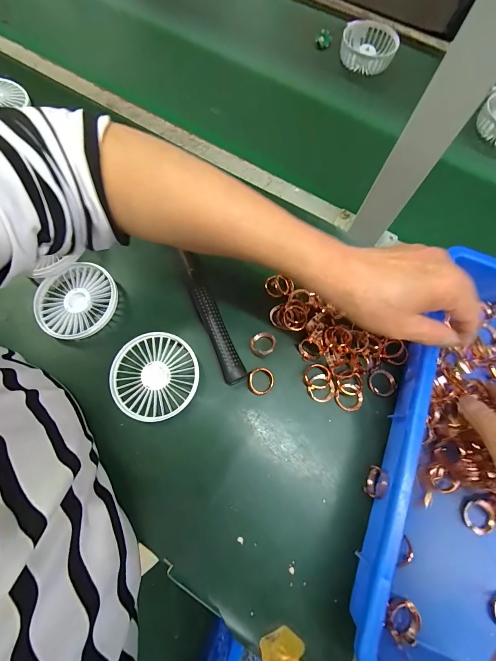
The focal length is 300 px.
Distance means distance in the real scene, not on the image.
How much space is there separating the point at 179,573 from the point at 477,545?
0.287 m

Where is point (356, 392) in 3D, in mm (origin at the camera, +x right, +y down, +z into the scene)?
(114, 65, 316)

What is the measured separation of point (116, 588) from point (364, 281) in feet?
0.907

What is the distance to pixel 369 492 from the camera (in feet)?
0.936

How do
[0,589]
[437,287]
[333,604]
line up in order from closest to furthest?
[0,589]
[437,287]
[333,604]

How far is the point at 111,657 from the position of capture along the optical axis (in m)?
0.185

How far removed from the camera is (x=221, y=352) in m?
0.317

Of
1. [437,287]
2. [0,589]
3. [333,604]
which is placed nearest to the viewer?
[0,589]

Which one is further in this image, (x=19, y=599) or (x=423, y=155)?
(x=423, y=155)

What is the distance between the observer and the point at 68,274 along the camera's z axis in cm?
34.5

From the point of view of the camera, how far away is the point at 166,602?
0.898 m

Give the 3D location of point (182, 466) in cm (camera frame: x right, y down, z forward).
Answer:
(-6.5, 13.5, 30.0)

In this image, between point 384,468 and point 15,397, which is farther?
point 384,468

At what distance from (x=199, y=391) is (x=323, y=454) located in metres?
0.142

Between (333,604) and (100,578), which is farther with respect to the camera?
(333,604)

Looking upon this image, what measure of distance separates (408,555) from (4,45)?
835 millimetres

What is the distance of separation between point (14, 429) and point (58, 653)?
128 millimetres

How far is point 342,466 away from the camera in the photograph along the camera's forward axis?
0.977 ft

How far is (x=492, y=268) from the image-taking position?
1.030ft

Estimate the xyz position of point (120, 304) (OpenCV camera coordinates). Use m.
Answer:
(-0.147, -0.030, 0.348)

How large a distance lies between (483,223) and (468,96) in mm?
329

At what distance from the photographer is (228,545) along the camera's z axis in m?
0.277

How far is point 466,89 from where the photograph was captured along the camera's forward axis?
0.215 meters
